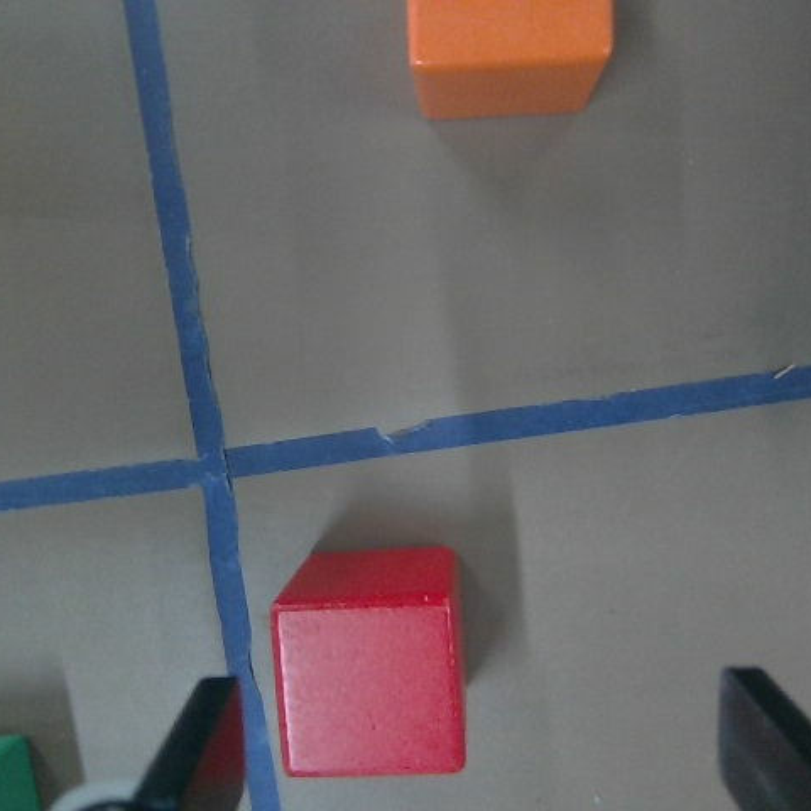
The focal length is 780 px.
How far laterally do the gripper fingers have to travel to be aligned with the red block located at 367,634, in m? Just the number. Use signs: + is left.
0.025
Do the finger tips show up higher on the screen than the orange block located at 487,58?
no
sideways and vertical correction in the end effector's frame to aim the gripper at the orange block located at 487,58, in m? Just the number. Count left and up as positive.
(-0.005, 0.140)
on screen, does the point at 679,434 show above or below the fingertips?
above
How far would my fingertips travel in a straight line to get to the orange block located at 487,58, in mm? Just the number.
147
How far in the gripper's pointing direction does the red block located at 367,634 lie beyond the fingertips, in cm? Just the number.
4.6
